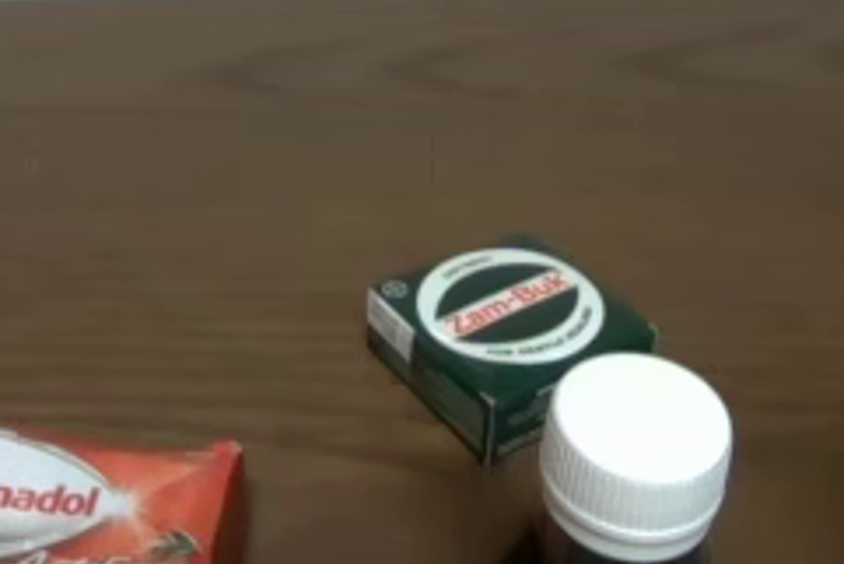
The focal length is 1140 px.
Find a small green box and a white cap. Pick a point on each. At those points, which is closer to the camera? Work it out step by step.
Small green box: at (495, 317), depth ≈ 34.3 cm
White cap: at (635, 450), depth ≈ 18.1 cm
Depths: 18.1 < 34.3
Answer: white cap
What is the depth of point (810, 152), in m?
0.47
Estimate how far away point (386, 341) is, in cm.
36.1
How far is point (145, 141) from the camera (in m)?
0.49
